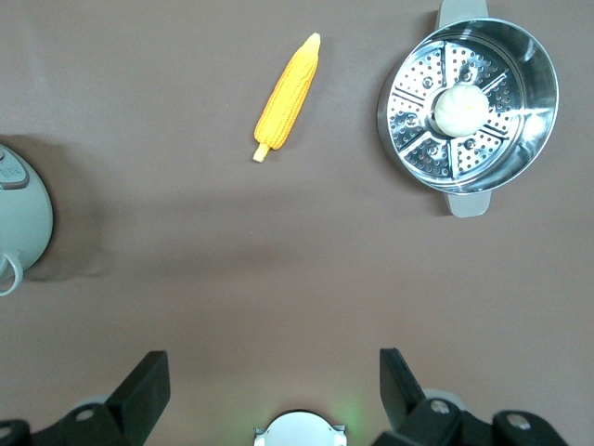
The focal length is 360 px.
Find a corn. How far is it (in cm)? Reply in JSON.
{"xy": [289, 96], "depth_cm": 53.7}
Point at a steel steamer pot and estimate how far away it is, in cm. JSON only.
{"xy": [549, 103], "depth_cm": 51.3}
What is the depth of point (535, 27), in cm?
54.6
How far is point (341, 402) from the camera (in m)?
0.707
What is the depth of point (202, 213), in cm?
62.1
